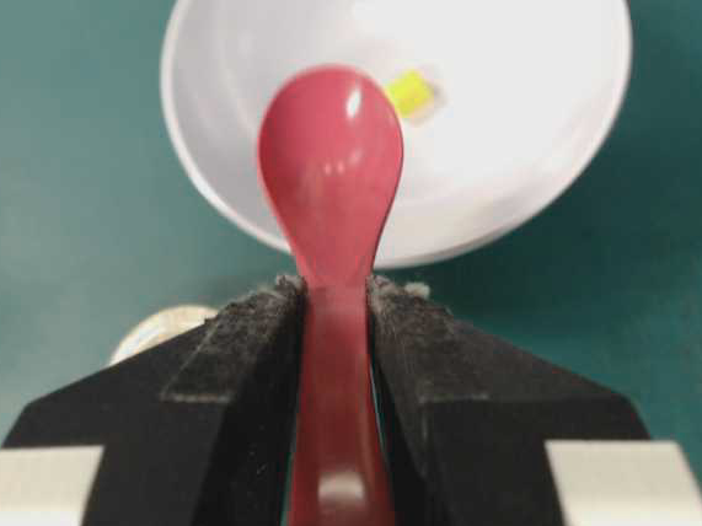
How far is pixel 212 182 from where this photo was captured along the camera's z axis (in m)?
0.262

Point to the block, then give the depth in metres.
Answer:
(412, 92), 0.308 metres

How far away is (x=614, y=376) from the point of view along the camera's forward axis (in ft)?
0.933

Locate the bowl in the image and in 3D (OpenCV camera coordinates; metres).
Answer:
(516, 108), at (0.062, -0.058, 0.298)

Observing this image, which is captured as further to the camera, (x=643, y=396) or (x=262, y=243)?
(x=262, y=243)

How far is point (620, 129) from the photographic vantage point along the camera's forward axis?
313mm

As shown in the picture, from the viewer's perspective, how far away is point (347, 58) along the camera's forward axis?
32.4cm

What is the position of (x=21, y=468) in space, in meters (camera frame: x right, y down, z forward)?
(-0.031, 0.019, 0.075)

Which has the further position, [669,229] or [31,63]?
[31,63]

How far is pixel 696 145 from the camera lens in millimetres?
307

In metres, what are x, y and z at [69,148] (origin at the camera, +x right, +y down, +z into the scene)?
(-0.124, -0.051, 0.352)

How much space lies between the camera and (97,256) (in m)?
0.334

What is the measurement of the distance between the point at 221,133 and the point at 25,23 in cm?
15.7

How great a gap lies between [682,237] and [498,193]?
0.076m

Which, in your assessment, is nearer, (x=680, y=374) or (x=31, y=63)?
(x=680, y=374)

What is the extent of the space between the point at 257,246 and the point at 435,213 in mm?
78

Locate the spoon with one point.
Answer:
(330, 165)

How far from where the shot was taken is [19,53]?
37.3cm

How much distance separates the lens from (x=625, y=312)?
11.44 inches

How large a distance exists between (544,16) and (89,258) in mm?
205
